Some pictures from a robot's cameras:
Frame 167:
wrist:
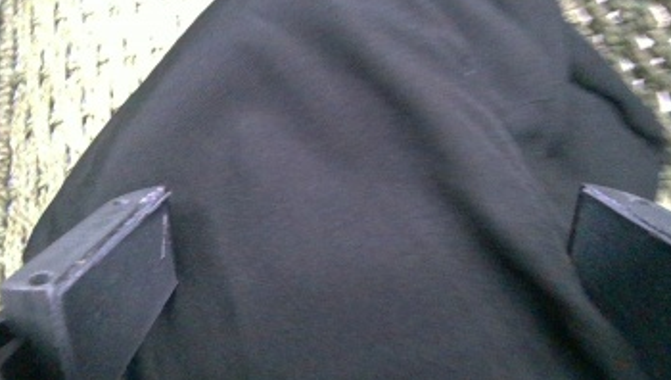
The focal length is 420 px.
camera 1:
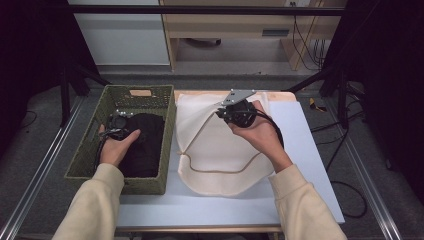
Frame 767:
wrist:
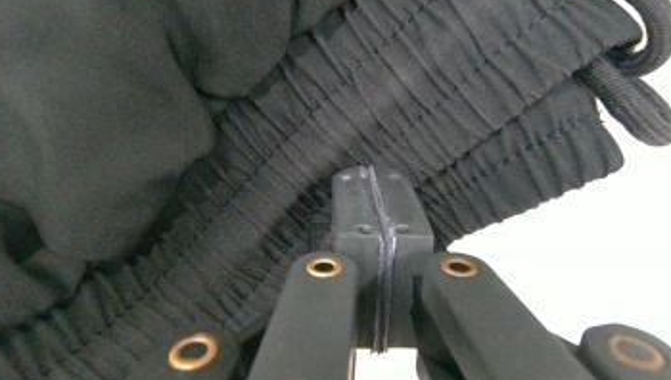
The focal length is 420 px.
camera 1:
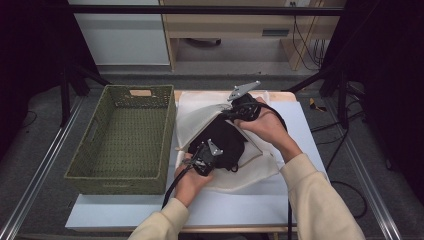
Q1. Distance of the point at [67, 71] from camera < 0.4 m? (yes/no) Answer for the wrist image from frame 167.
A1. yes

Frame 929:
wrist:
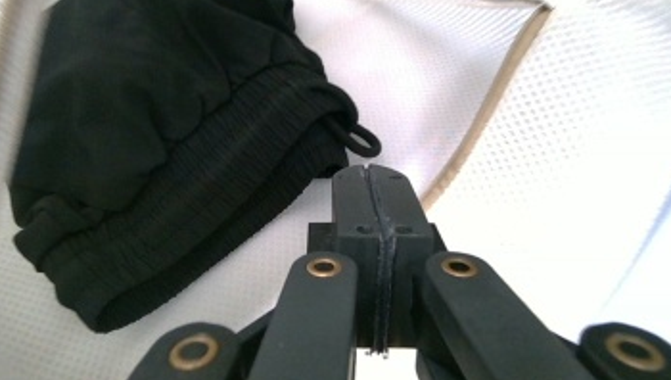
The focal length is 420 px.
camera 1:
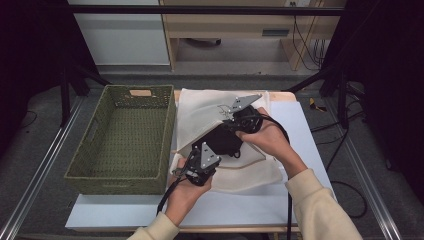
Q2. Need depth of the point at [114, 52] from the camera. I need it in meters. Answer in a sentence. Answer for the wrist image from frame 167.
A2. From the lens, the point at [114, 52] is about 0.181 m away.

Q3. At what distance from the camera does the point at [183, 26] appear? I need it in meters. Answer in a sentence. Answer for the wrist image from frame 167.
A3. Relative to the camera, the point at [183, 26] sits at a depth of 0.185 m.

